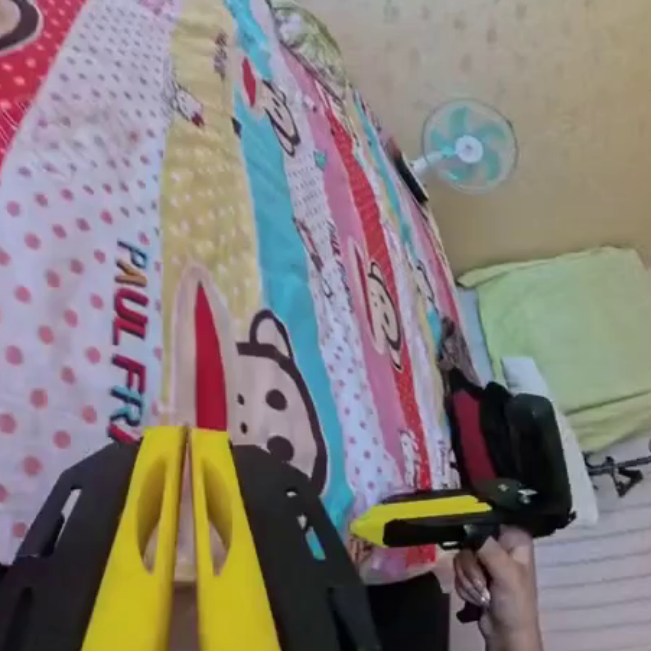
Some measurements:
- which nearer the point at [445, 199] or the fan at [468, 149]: the fan at [468, 149]
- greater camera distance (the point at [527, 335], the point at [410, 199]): the point at [527, 335]
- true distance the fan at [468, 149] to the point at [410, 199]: 12 in
